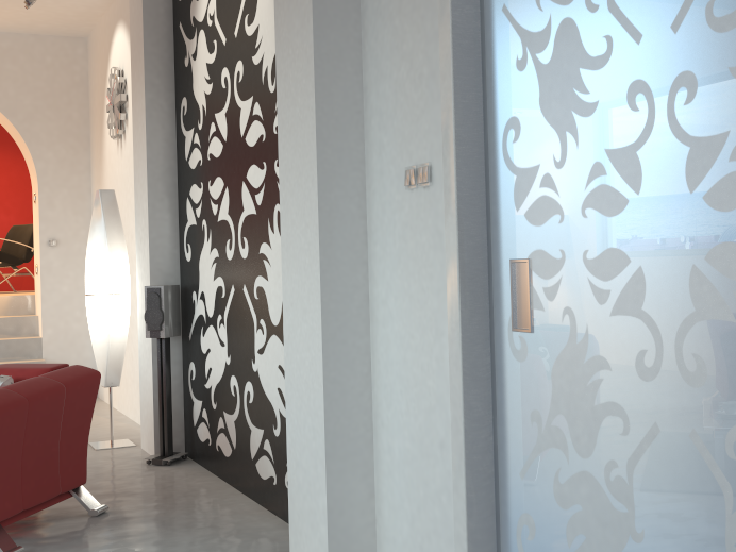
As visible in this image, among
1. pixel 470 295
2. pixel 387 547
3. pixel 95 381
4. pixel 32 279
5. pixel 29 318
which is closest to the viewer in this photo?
pixel 470 295

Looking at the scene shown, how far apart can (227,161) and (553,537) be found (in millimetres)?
3037

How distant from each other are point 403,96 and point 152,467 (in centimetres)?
338

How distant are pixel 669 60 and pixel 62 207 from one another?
24.9 feet

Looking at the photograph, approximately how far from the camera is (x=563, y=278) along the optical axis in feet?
8.78

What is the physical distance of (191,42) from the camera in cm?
569

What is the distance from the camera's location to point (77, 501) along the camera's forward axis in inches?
194

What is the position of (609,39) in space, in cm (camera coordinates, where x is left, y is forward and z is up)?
(-63, 247, 61)

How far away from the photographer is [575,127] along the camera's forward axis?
260 centimetres

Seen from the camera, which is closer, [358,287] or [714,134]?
[714,134]

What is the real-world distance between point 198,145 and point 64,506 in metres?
2.21

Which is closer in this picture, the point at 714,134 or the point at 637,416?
the point at 714,134

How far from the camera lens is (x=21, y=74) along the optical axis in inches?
345

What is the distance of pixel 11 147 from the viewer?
1154cm

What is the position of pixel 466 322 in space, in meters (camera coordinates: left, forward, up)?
(-0.31, 2.97, -0.15)

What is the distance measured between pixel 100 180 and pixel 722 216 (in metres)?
7.26

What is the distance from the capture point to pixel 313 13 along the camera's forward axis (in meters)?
3.48

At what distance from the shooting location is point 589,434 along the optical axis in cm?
260

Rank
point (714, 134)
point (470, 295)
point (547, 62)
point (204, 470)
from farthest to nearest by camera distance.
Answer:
point (204, 470) > point (470, 295) > point (547, 62) > point (714, 134)

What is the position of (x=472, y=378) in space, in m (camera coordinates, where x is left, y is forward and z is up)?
(-0.33, 2.99, -0.32)

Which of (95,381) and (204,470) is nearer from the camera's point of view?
(95,381)

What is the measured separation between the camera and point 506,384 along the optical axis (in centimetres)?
294

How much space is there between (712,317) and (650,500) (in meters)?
0.51
